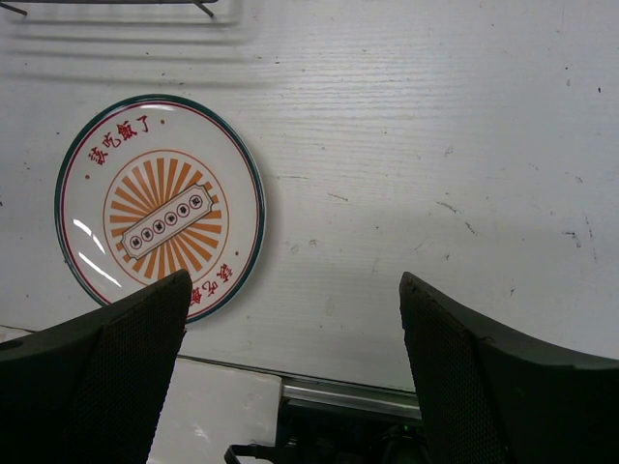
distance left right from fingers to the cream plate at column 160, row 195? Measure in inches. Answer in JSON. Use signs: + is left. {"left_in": 4.5}
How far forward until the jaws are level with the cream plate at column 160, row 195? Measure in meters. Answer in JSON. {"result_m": 0.136}
